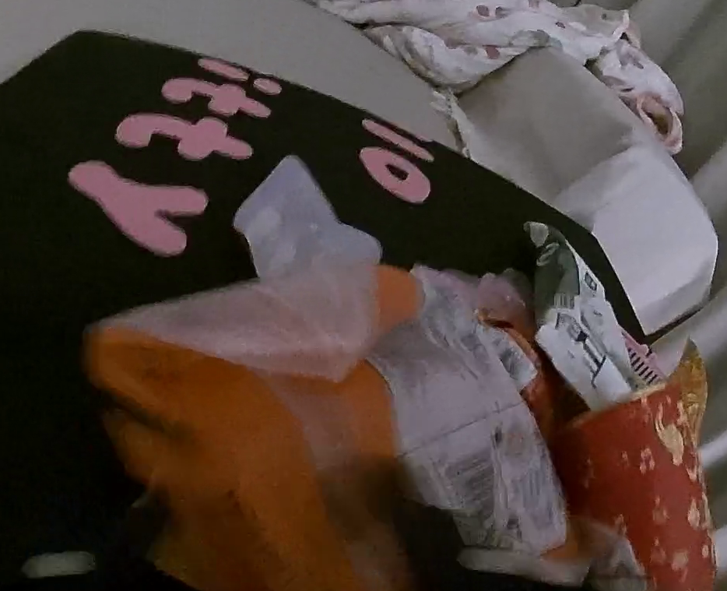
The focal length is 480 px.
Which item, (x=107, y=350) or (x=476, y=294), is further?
(x=476, y=294)

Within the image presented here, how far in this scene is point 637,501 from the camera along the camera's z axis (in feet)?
0.45

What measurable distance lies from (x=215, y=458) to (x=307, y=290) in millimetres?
51

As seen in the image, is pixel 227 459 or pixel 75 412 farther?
pixel 75 412

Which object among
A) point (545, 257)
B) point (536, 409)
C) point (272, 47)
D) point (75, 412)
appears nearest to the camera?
point (75, 412)

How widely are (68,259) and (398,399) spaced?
135mm

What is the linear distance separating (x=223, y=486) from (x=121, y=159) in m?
0.19

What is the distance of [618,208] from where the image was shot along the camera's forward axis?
0.50 metres

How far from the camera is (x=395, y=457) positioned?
0.356ft

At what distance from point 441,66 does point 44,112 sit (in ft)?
2.10

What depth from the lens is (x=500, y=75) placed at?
71.2 cm

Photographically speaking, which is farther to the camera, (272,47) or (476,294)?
(272,47)

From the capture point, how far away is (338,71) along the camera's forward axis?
0.54 meters

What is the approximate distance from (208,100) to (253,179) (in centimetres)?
8.6

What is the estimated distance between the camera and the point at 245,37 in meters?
0.47

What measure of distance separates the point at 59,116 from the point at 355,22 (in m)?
0.67

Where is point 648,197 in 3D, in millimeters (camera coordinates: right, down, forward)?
(349, -126, 496)

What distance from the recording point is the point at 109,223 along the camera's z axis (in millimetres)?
180

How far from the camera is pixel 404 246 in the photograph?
0.27m

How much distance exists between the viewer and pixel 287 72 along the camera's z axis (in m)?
0.46

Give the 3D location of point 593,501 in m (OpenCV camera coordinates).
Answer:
(0.086, 0.069, 0.147)

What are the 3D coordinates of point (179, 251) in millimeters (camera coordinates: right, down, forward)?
(-76, -20, 189)

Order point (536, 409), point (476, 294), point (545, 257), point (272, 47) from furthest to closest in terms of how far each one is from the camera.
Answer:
1. point (272, 47)
2. point (545, 257)
3. point (476, 294)
4. point (536, 409)
